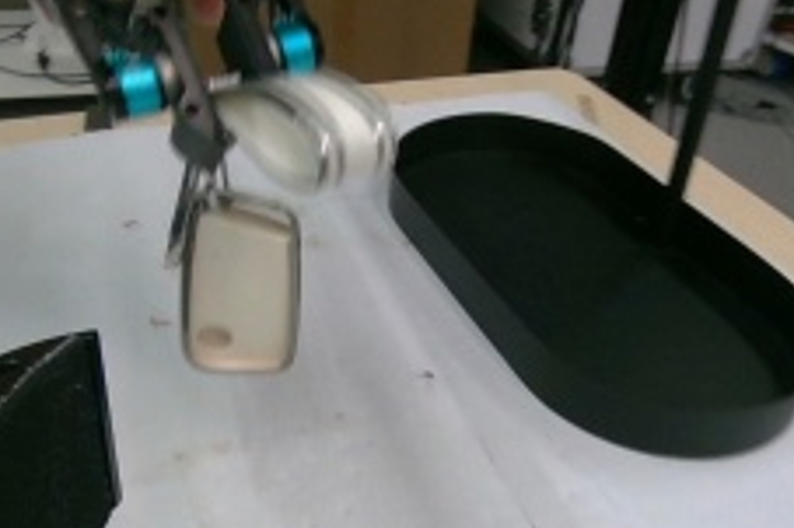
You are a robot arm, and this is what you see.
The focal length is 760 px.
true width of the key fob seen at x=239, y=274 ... 3.6 cm
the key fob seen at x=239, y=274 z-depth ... 23.9 cm
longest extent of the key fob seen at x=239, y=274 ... 5.6 cm
